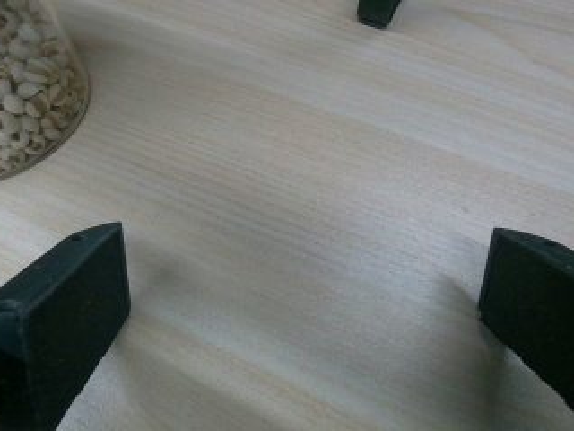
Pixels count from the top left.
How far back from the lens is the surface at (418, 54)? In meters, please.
I'd say 0.144 m.
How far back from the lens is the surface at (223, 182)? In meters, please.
I'd say 0.115 m.
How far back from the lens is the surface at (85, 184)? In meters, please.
I'd say 0.113 m.
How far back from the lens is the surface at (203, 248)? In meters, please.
I'd say 0.105 m.
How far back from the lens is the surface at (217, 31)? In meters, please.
I'd say 0.146 m.
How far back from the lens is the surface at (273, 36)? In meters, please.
I'd say 0.145 m.
